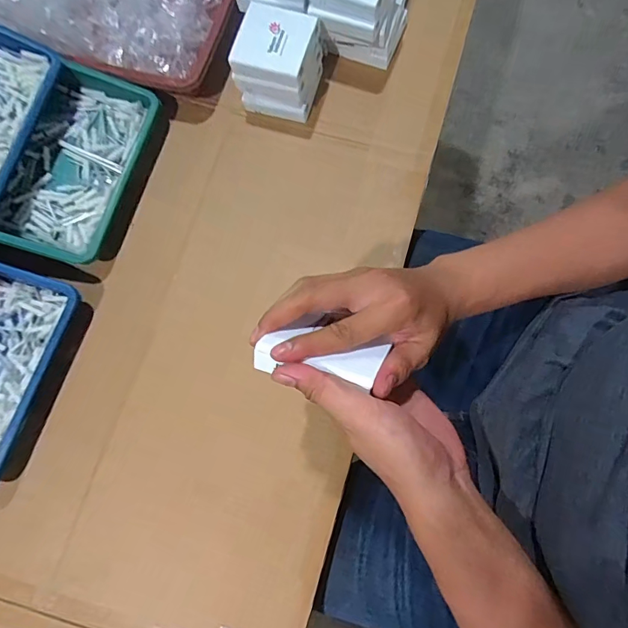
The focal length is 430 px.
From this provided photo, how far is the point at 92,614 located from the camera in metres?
0.473

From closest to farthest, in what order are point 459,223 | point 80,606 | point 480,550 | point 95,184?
point 480,550 → point 80,606 → point 95,184 → point 459,223

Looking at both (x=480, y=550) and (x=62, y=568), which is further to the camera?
(x=62, y=568)

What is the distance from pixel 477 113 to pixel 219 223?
1085 millimetres

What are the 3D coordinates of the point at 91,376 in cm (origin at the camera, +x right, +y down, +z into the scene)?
(-24.4, 6.9, 51.1)

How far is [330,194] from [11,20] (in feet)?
1.462

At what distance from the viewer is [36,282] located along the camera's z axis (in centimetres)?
51.9

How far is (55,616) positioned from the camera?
47.6 cm

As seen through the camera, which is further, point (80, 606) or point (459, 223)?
point (459, 223)

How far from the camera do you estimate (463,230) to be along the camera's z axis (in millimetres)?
1284

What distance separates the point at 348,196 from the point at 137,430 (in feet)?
1.224

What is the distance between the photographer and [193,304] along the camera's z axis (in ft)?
1.803

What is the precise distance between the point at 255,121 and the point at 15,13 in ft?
1.011

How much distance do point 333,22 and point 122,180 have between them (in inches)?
12.76

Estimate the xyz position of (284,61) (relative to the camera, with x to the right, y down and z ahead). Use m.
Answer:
(-0.031, -0.287, 0.494)

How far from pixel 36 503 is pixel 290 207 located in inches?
17.35

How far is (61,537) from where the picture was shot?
490 millimetres

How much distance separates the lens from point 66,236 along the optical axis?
0.547 m

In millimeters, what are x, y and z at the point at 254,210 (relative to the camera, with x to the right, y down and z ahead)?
(-74, -136, 580)

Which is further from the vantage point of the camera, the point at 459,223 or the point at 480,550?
the point at 459,223

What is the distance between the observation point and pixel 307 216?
1.866 feet

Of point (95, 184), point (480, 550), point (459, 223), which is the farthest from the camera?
point (459, 223)

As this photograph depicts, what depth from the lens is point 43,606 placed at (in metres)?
0.479
